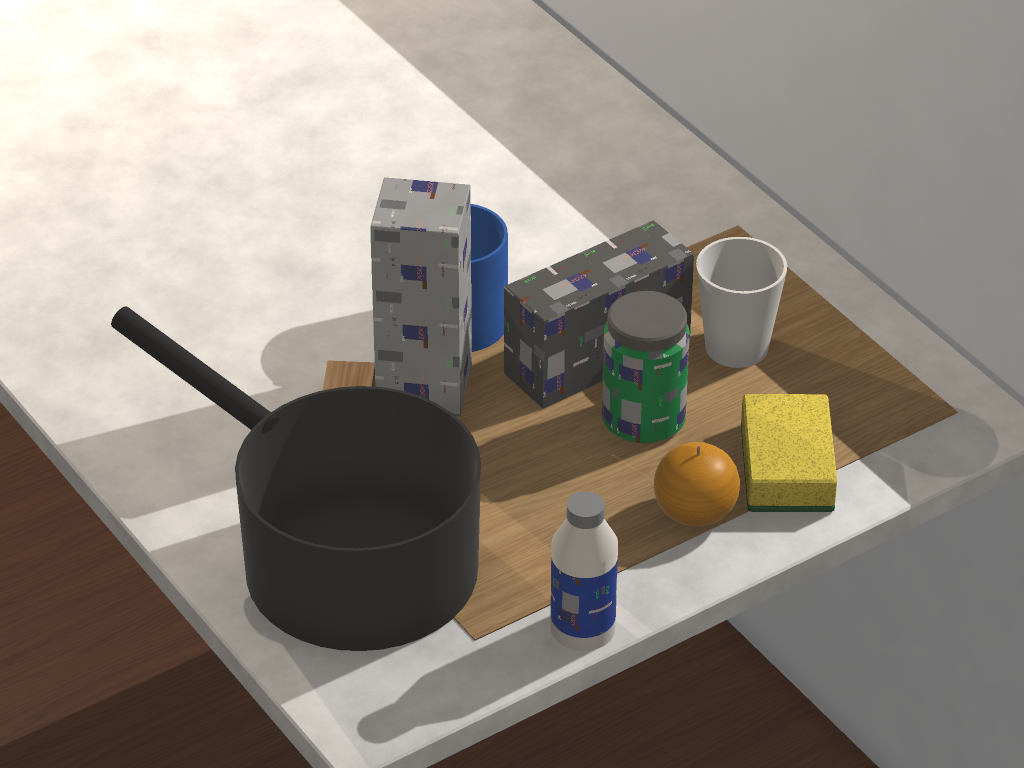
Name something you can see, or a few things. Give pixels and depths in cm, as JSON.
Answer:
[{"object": "jar", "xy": [645, 367], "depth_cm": 281.4}, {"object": "box", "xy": [422, 289], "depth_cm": 281.6}]

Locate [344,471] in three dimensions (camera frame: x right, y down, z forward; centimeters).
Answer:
(-14.3, 7.4, 281.2)

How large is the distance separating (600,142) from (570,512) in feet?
2.27

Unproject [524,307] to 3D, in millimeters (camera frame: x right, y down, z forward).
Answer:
(11, -66, 2866)

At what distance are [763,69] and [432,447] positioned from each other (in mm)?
742

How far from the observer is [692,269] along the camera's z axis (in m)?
2.93

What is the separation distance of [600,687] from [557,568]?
1.13m

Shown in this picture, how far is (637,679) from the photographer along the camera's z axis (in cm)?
376.5

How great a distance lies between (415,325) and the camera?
2.84 metres

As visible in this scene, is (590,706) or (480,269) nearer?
(480,269)

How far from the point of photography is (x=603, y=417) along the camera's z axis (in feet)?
9.47

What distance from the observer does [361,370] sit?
2.92 meters

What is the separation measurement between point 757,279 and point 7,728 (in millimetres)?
1184

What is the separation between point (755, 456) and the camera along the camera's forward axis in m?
2.81

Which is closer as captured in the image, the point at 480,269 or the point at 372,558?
the point at 372,558

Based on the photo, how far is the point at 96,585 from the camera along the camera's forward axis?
3880 millimetres

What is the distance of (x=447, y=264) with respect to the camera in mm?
2794

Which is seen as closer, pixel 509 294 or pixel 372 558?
pixel 372 558
